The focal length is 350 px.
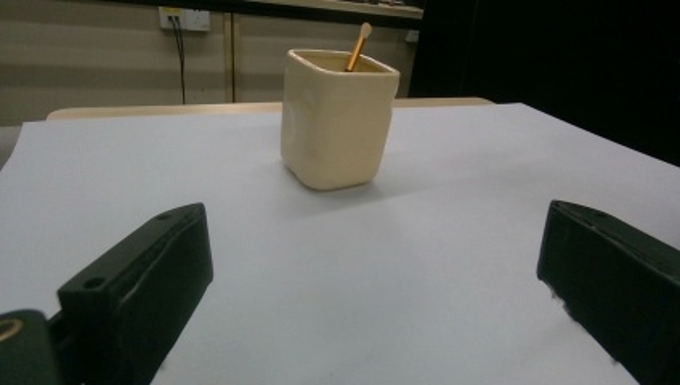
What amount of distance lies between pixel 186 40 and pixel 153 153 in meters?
1.165

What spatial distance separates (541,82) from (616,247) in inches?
54.85

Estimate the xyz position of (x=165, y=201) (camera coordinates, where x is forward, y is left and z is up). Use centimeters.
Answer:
(27.8, 13.9, -0.8)

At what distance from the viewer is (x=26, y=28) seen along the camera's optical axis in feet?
3.460

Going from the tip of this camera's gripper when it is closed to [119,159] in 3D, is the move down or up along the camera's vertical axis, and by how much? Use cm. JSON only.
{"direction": "up", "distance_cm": 3.7}

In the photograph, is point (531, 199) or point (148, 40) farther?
point (148, 40)

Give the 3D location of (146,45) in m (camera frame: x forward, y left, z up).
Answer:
(1.238, 0.693, 0.525)

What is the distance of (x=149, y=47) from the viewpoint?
124.8 centimetres

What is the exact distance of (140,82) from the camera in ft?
4.225

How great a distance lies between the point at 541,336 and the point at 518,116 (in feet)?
1.676

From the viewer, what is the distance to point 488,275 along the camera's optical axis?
0.257 m

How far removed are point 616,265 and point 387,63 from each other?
1.919m

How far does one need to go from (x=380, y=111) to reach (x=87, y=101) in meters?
1.342

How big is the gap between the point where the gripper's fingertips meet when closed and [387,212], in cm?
20.0

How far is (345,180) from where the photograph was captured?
0.322m

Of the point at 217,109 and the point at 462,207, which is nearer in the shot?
the point at 462,207

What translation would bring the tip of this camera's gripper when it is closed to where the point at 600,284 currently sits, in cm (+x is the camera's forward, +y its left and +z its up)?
(-4.8, -3.8, -1.1)

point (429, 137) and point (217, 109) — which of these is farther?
point (217, 109)

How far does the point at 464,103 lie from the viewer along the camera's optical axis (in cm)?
72.8

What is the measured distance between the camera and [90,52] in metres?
1.163

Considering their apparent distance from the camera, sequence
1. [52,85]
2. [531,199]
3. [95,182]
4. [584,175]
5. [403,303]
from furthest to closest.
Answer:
[52,85] → [584,175] → [531,199] → [95,182] → [403,303]

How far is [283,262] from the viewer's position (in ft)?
0.783

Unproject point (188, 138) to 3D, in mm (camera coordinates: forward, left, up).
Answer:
(377, 164, 58)

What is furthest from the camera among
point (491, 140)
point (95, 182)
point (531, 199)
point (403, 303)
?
point (491, 140)

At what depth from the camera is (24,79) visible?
1110 millimetres

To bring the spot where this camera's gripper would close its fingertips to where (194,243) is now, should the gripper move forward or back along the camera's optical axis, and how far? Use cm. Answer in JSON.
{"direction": "back", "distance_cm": 3.9}

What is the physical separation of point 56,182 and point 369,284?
0.264 meters
